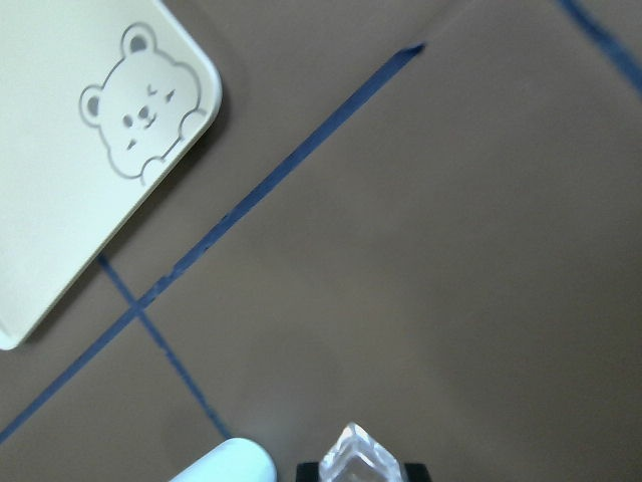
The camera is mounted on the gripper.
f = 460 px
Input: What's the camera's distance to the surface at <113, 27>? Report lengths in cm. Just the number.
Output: 37
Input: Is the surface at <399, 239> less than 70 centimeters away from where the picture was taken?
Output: yes
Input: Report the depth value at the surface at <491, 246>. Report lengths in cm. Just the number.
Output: 30
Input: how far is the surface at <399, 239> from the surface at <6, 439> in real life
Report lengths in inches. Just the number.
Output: 20
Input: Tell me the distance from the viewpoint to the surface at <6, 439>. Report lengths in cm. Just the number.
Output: 51
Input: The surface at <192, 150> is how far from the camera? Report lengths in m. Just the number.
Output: 0.37
